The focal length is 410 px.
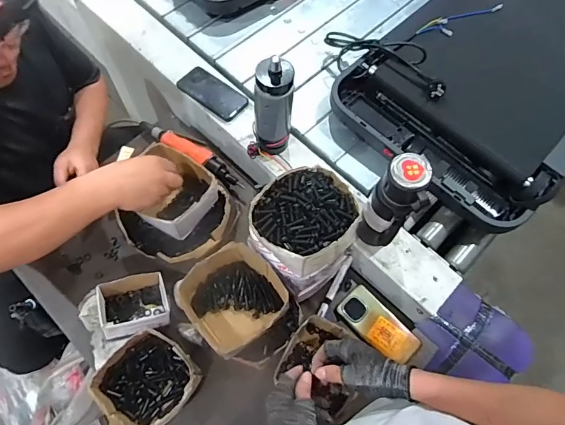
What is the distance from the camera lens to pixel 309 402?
0.575 meters

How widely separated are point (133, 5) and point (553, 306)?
180.8 centimetres

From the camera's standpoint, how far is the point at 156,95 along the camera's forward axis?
1.167 m

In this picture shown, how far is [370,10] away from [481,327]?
3.068 ft

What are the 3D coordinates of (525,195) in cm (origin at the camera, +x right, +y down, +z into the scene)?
(48.2, -3.3, 80.4)

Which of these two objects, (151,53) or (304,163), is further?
(151,53)

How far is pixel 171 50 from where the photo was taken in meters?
0.993

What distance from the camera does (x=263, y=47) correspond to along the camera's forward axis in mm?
1012

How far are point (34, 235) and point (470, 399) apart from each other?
652 mm

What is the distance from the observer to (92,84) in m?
1.012

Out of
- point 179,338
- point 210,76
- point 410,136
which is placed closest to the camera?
point 179,338

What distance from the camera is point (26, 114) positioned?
831 mm

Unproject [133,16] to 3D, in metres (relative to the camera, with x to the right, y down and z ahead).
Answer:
(-0.378, -0.496, 1.027)

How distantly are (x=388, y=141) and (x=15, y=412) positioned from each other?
4.393 feet

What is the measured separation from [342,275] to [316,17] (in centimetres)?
68.0

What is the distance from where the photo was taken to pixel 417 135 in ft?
2.916

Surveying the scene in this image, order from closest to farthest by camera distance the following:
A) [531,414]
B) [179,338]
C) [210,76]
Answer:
[531,414] < [179,338] < [210,76]

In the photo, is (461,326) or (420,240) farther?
(461,326)

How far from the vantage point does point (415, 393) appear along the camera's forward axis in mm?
542

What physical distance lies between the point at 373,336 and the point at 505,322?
60.5 cm

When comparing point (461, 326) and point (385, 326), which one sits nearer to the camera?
point (385, 326)

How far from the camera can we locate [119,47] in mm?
1072

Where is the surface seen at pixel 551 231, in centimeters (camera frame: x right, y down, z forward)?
(118.5, 8.1, 178.6)
